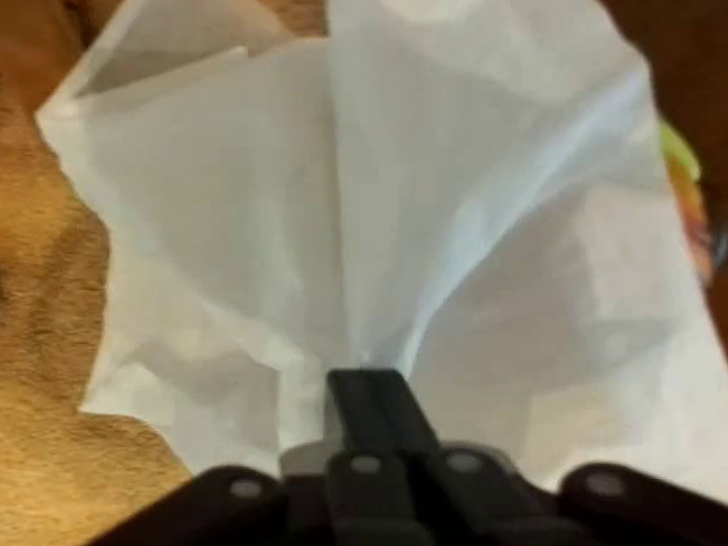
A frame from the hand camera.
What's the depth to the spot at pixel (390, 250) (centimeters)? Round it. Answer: Around 17 centimeters.
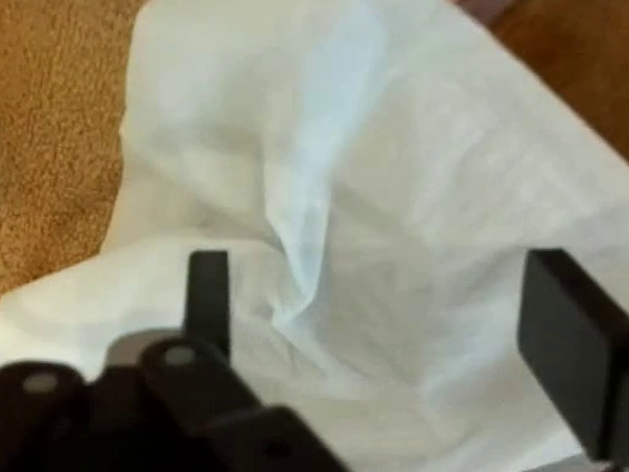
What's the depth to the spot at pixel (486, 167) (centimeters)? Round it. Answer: Around 18 centimeters.
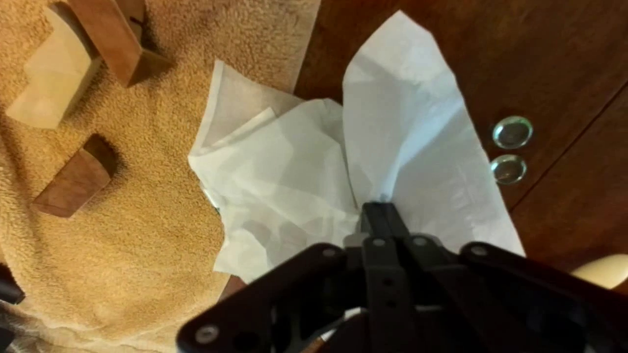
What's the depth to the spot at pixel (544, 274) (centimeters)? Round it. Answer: Around 11 centimeters.
